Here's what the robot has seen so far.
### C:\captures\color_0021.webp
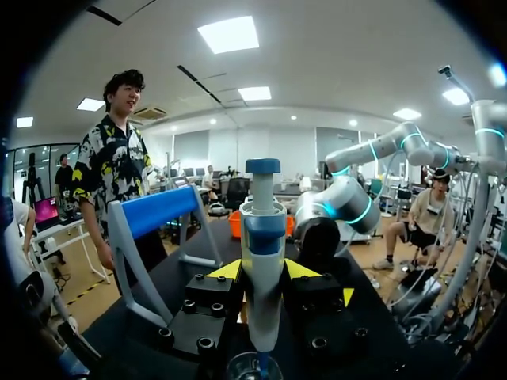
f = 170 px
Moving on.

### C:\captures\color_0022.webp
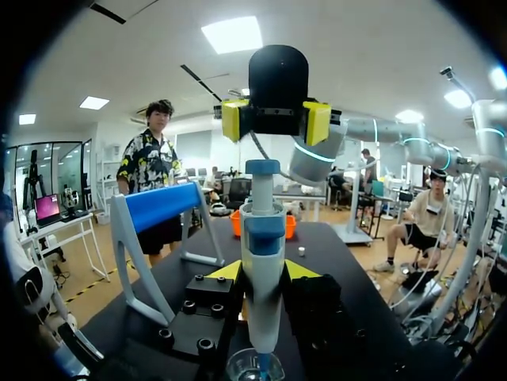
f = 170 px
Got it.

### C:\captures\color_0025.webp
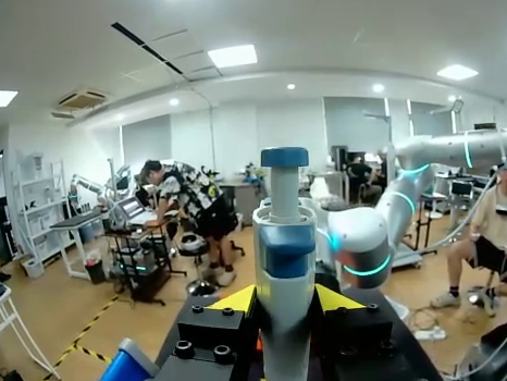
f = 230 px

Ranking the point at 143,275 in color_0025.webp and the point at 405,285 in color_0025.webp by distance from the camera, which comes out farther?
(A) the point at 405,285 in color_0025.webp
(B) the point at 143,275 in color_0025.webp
(B)
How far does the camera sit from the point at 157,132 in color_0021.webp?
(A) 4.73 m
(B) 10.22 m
(A)
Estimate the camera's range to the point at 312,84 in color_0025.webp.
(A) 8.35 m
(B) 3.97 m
(B)
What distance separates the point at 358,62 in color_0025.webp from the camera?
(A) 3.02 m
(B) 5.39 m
(A)
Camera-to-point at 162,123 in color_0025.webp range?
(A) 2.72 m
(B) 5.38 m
(B)
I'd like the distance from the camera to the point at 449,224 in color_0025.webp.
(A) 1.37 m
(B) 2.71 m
(B)
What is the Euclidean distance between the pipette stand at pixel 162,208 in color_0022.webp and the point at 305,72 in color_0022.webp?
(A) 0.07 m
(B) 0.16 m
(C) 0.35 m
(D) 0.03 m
(C)
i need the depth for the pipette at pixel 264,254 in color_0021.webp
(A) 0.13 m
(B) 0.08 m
(B)
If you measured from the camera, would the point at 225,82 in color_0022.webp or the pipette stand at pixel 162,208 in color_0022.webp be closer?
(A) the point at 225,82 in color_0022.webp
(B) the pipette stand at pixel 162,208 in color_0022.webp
(B)
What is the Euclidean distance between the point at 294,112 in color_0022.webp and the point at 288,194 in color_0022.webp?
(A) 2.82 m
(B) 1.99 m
(B)
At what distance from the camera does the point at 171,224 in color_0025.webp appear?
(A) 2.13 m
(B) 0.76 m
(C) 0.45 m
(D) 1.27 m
(A)
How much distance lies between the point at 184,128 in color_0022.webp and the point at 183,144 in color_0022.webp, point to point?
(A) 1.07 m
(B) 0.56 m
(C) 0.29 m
(A)
